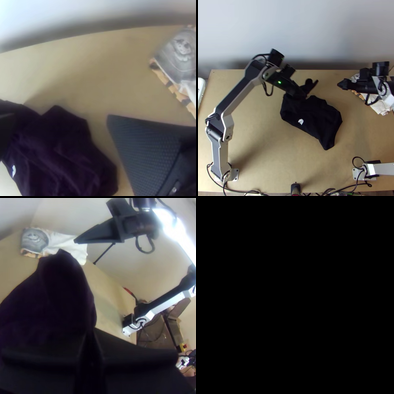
Q: For this image, determine the depth of the shirt near column 62, row 154. Report lengths in mm. A rough figure will do.
A: 276 millimetres from the camera.
Q: What's the range from the camera to the spot at column 95, row 177? Report lengths in mm. A rough figure will do.
A: Depth: 279 millimetres.
Q: Which one's nearer, the spot at column 68, row 53 or the spot at column 174, row 98?
A: The spot at column 174, row 98.
Q: Looking at this photo, what's the depth of the spot at column 138, row 15? Report lengths in mm. A rough figure will do.
A: Maybe 535 millimetres.
Q: Find the real distance, not the image one, between the spot at column 68, row 53 and the shirt near column 62, row 154. Report lengths in mm. A rough figure will do.
A: Close to 276 millimetres.
Q: Which one is farther, camera-wise: the spot at column 129, row 137 or the spot at column 71, row 84?
A: The spot at column 71, row 84, I'd say.
